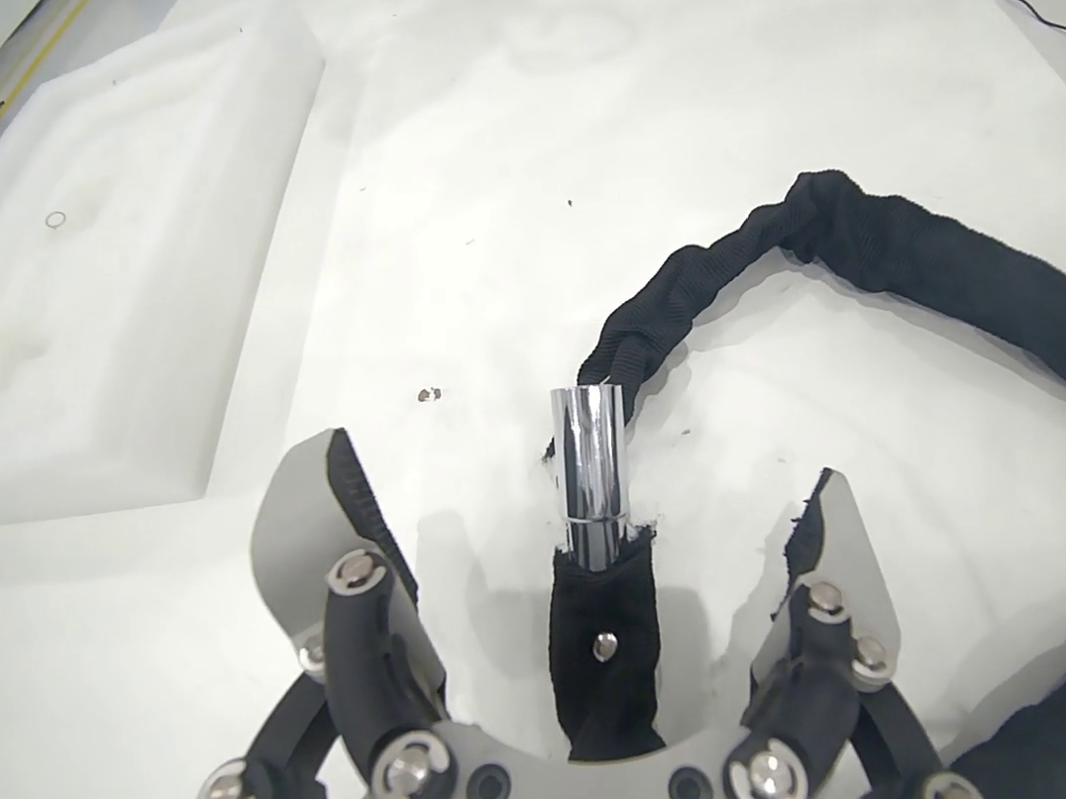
The length of the silver cylinder seen at [591, 474] is what, in cm? Reply in plain English.

The length of the silver cylinder seen at [591, 474] is about 4.5 centimeters.

Distance of the silver cylinder seen at [591, 474] from the lens, in cm? Reply in plain English.

The photo places the silver cylinder seen at [591, 474] at a depth of 11.6 centimeters.

Any idea how wide the silver cylinder seen at [591, 474] is, in cm? Reply in plain English.

The breadth of the silver cylinder seen at [591, 474] is about 1.8 centimeters.

